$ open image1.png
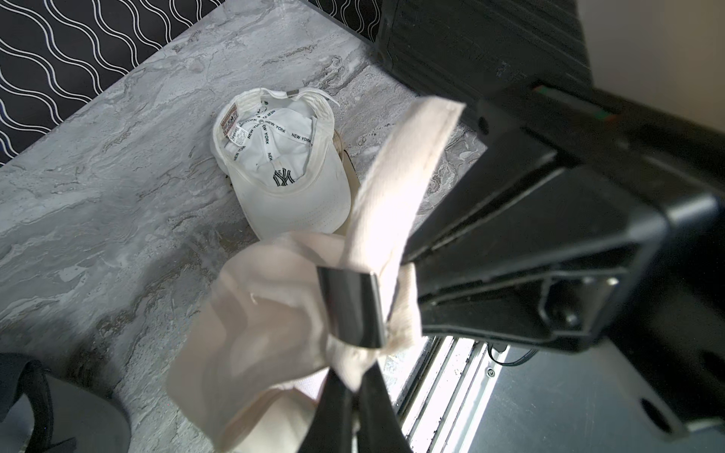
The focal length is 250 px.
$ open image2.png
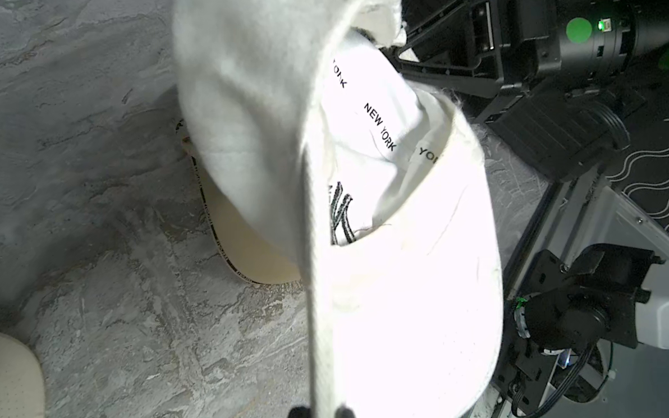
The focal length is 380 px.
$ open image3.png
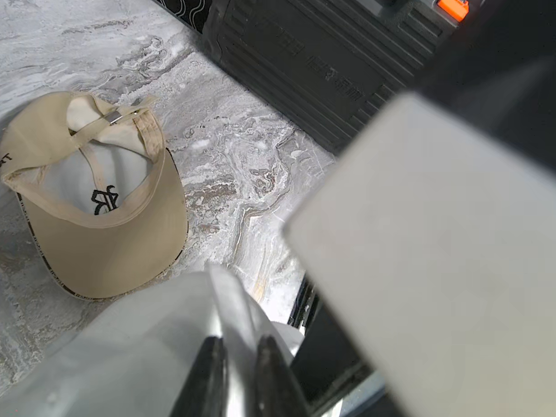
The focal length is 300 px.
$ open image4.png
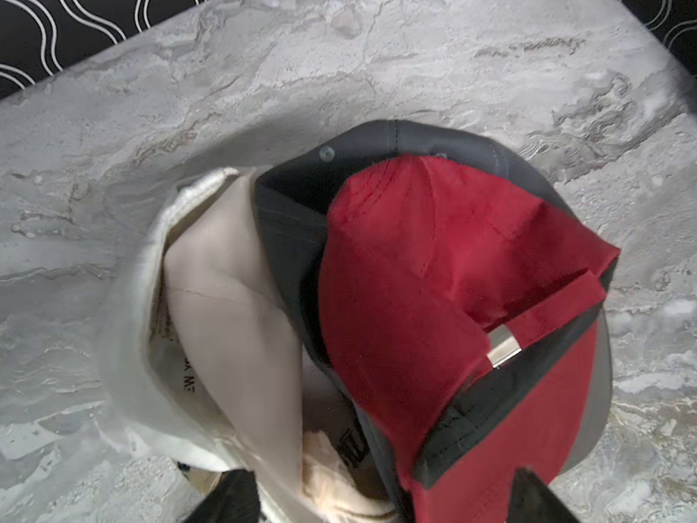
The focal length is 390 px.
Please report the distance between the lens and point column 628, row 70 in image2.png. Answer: 243 mm
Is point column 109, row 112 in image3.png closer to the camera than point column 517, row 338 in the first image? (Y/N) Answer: N
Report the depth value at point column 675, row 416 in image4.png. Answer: 278 mm
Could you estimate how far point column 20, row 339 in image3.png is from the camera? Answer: 296 mm
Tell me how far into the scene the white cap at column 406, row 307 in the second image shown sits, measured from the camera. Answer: 166 mm
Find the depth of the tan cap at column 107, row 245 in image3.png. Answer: 353 mm
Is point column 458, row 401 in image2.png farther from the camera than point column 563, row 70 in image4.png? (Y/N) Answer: N
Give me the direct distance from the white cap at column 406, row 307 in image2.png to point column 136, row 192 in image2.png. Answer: 350 mm
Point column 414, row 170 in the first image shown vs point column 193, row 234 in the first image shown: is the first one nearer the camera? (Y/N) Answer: Y
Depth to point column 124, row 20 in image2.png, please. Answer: 489 mm
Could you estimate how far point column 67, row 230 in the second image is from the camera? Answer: 373 mm
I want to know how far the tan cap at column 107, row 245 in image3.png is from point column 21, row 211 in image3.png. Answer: 107 mm
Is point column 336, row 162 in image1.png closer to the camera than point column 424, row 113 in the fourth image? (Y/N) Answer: N
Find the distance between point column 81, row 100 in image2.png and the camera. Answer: 430 mm
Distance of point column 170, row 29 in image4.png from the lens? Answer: 353 mm
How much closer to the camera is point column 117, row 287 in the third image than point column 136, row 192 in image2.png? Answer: 58 mm
